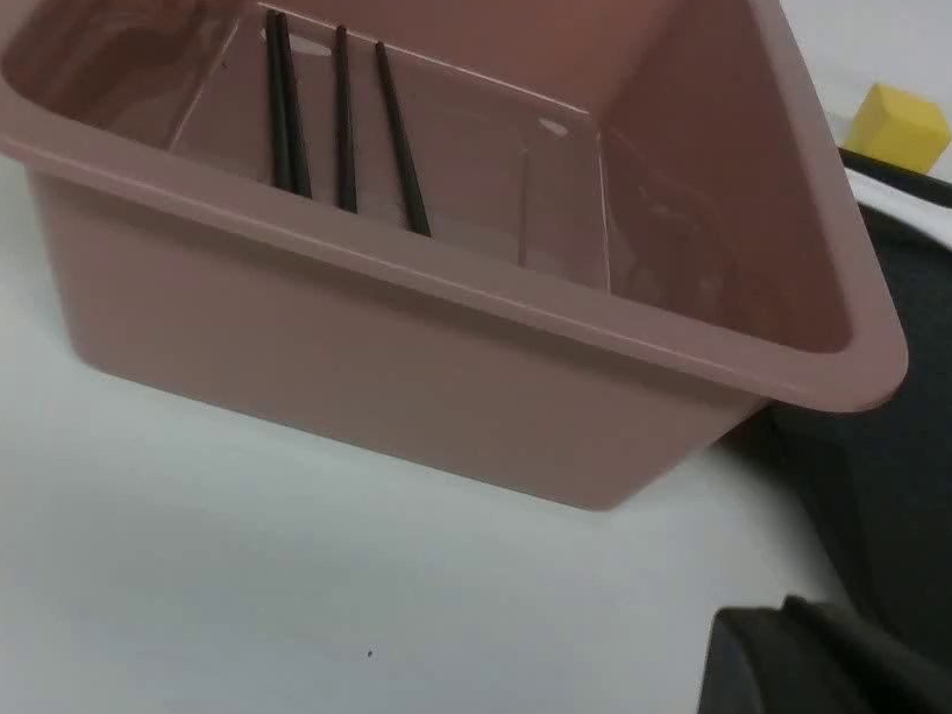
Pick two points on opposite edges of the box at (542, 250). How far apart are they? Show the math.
Physical size ~ 20.1 cm
Edges: (48, 250), (873, 250)
Size in the image = 873 - 48 = 825 px
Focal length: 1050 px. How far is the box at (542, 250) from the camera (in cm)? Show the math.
Depth = focal length * physical size / size in the image = 1050 * 20.1 / 825 = 25.6 cm
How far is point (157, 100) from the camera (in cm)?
35.1
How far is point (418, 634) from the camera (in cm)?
25.5
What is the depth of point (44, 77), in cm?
24.0
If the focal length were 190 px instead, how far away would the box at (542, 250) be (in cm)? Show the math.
Depth = focal length * physical size / size in the image = 190 * 20.1 / 825 = 4.6 cm
